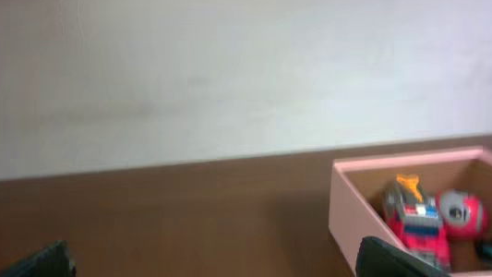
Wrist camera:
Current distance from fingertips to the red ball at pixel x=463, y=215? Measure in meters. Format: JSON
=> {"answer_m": 0.384}
